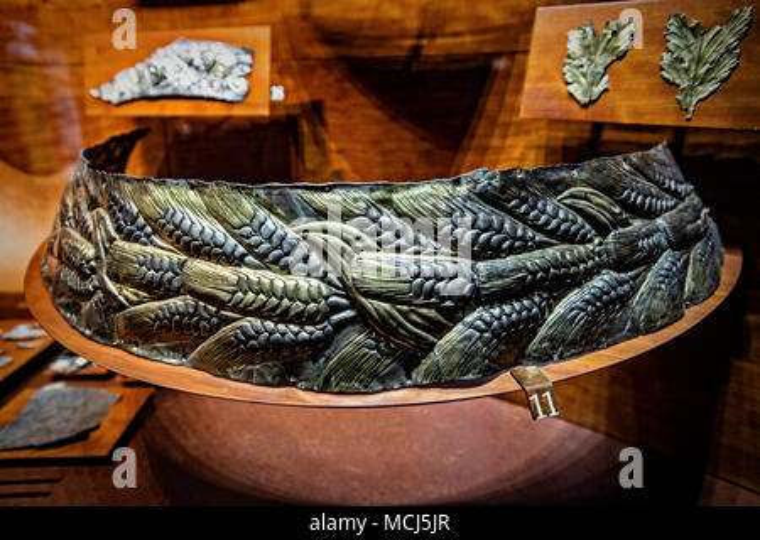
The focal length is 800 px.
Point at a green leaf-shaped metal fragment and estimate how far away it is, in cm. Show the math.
Pixel: (701, 56)
Opposite edges: (676, 100), (743, 7)
Size in the image = sqrt((743 - 676)^2 + (100 - 7)^2) = 115 px
True size: about 6.5 cm
Depth = focal length * true size / size in the image = 800 * 6.5 / 115 = 45.2 cm
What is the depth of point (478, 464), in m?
0.496
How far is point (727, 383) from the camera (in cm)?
52.1
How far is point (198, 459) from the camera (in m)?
0.496
